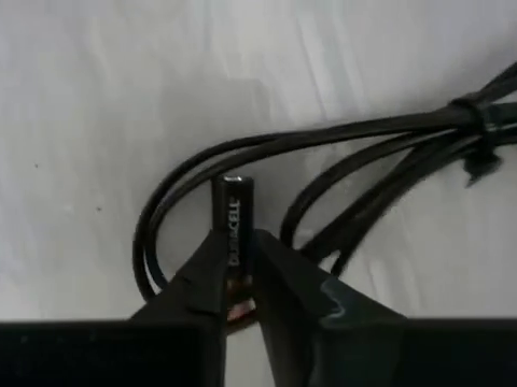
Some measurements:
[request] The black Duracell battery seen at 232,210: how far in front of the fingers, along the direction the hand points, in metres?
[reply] 0.011 m.
